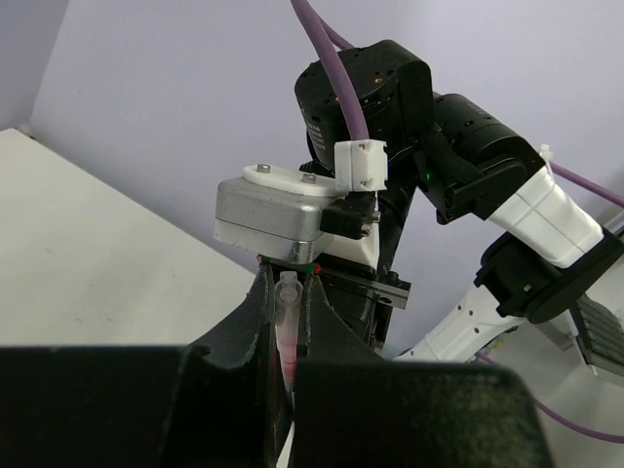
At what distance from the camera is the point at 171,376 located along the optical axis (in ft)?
0.109

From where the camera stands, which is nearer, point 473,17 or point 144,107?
point 473,17

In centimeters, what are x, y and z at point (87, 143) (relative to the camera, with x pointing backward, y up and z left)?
(-72.0, 17.7, 42.5)

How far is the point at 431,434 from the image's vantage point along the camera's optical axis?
0.100ft

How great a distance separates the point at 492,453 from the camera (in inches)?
1.17

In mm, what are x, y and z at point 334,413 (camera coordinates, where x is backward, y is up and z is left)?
(-31, -15, -2)

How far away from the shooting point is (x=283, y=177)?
14.7cm

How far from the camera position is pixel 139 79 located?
0.662 metres

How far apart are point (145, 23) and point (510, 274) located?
0.666 m

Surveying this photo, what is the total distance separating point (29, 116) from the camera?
0.696 metres

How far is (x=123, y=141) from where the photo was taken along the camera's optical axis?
71.5 cm

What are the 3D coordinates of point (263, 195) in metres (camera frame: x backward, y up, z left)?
(-0.139, 0.015, 0.017)

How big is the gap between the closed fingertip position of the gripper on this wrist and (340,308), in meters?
0.037

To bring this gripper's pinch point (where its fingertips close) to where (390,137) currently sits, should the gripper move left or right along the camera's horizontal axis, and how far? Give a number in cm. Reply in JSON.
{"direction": "right", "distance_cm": 5.2}

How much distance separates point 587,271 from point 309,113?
36.0 cm

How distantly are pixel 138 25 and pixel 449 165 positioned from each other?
61.4cm

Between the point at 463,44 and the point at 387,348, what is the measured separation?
0.649m

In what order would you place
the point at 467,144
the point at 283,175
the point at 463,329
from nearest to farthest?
the point at 283,175, the point at 467,144, the point at 463,329

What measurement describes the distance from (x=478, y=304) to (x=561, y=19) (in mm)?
474

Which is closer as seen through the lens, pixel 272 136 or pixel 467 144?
pixel 467 144

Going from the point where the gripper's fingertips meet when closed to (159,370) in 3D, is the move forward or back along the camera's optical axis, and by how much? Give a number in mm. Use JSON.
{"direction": "back", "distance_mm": 116}

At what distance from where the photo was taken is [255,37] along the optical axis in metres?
0.627

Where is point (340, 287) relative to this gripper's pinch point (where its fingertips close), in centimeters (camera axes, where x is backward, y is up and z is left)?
(-3.2, -0.6, -2.0)

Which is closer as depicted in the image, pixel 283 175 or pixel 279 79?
pixel 283 175

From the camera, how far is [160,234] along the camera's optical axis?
69.1 centimetres

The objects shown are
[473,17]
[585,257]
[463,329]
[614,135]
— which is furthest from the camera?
[614,135]

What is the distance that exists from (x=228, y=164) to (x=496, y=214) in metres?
0.543
